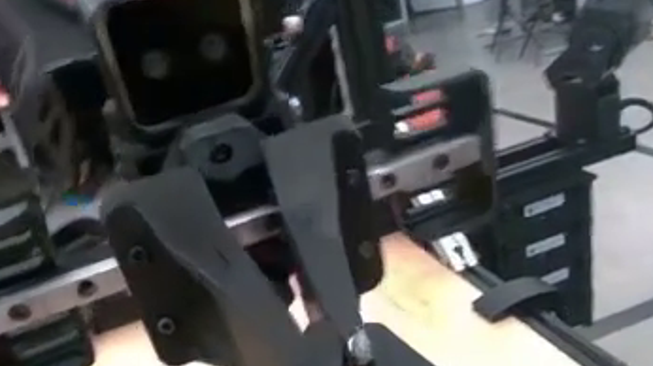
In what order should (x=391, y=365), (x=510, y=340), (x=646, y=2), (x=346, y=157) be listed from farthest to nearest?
(x=646, y=2) → (x=510, y=340) → (x=346, y=157) → (x=391, y=365)

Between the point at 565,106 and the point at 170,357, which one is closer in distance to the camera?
the point at 170,357

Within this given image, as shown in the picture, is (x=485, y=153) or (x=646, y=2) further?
(x=646, y=2)

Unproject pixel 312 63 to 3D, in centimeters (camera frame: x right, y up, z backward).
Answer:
(-1.4, 10.3, -55.0)

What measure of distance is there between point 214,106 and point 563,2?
4.230 meters

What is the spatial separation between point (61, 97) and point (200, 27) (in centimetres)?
10.9

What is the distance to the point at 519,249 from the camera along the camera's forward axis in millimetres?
629

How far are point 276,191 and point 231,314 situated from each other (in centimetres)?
3.9

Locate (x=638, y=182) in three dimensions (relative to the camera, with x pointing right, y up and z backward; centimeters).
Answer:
(119.1, -0.2, -241.1)

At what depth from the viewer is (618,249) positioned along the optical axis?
6.490 ft

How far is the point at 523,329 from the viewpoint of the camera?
1.350ft

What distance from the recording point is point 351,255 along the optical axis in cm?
17.9

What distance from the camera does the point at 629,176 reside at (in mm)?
2486

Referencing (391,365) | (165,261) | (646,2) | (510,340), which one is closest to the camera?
(391,365)

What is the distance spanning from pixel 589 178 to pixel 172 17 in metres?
0.565

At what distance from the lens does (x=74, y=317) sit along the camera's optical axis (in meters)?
0.185

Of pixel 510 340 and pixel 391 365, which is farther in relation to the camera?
pixel 510 340

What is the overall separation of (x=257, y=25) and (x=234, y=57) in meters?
0.012

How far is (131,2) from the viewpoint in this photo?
0.169 metres

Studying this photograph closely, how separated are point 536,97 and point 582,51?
110.04 inches

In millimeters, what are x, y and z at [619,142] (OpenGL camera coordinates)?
(304, 40, -659)

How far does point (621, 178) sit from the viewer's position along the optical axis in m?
2.479

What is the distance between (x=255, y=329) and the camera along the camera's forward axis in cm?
12.9
